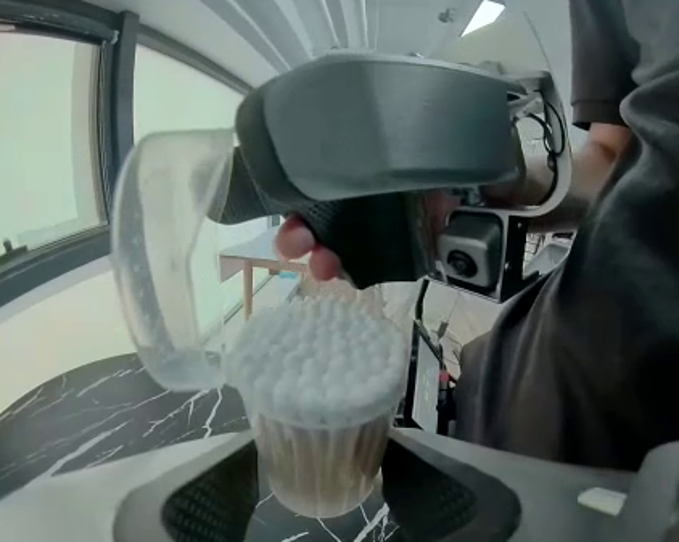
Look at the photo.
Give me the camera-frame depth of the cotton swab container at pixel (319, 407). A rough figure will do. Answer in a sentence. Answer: The range from the camera to the cotton swab container at pixel (319, 407) is 6 cm.
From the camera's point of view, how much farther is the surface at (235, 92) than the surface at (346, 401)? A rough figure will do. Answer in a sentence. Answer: How much farther the surface at (235, 92) is than the surface at (346, 401) from the camera: 142 cm.
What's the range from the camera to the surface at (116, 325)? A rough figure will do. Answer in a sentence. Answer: The surface at (116, 325) has a depth from the camera of 76 cm.
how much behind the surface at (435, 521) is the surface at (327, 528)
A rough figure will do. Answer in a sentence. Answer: In this image, the surface at (327, 528) is behind the surface at (435, 521) by roughly 13 cm.
